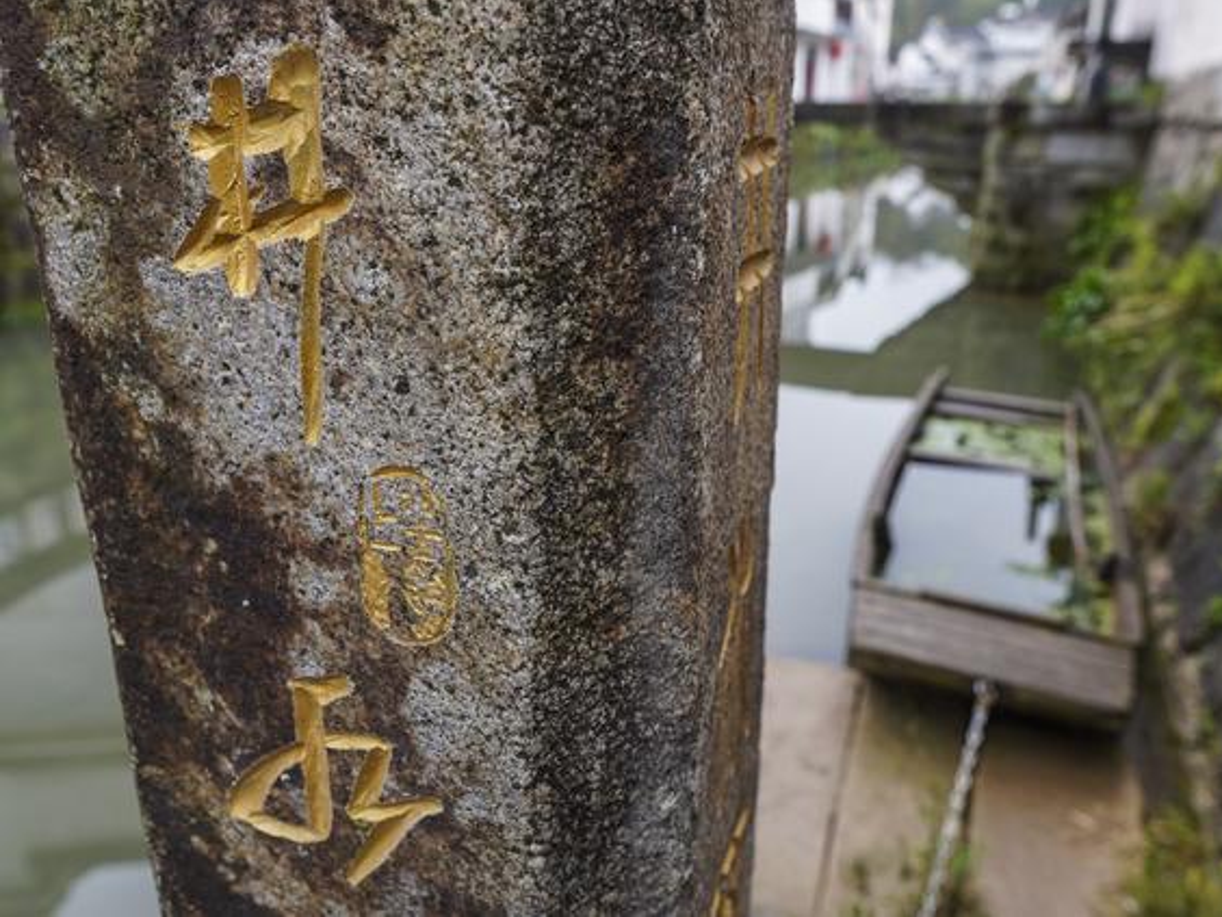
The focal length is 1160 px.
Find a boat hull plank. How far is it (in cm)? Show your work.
Location: (993, 655)
Edges: (852, 621), (1132, 690)
Size in pixels = √((1132 − 852)² + (690 − 621)²) = 288 px
Actual size ≈ 108.6 cm
Depth = focal length × actual size ÷ size in pixels = 1160 × 108.6 ÷ 288 = 437.4 cm
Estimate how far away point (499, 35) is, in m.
2.183
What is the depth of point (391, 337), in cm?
227.3
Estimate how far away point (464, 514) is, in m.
2.309
